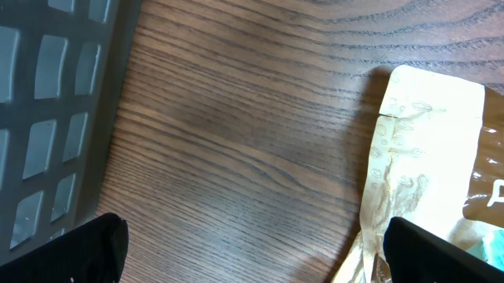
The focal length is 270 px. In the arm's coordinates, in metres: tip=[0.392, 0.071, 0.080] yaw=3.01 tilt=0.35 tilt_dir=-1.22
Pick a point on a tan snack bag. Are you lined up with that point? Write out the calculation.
Tan snack bag: pixel (442, 180)
Spot straight below the gripper: (271, 167)
Error right in the picture ≈ 0.082 m
Error up in the picture ≈ 0.010 m, ignoring height (the point only appears below the landing spot because of the viewpoint)
Picture right, in the arm's axes = (cos(yaw), sin(yaw)) = (cos(3.01), sin(3.01)) = (-0.991, 0.131)
Picture up, in the arm's axes = (-sin(yaw), cos(yaw)) = (-0.131, -0.991)
Move = error right × picture right + error up × picture up = 0.082 × (-0.991, 0.131) + 0.010 × (-0.131, -0.991) = (-0.083, 0.001) m
Goal = tip + move = (0.392, 0.071) + (-0.083, 0.001) = (0.309, 0.072) m
Distance to move = √((-0.083)² + 0.001²) = 0.083 m
Lined up (within 0.02 m)? 0.083 ≥ 0.02, so no
